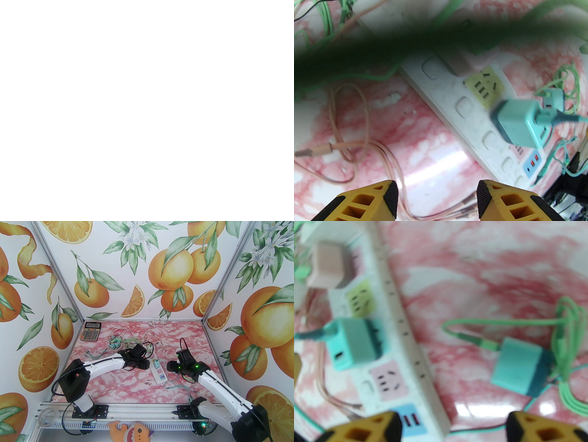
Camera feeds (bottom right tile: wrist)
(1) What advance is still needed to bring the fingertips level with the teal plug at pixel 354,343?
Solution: 6.3 centimetres
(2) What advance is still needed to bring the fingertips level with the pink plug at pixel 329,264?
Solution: 10.4 centimetres
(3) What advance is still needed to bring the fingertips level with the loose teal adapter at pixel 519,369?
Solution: 5.8 centimetres
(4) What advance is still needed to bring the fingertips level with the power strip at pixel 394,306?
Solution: 11.2 centimetres
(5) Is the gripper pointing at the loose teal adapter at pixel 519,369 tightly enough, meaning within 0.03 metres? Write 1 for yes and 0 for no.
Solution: 0
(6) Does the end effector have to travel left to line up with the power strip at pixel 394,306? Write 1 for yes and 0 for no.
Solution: 1
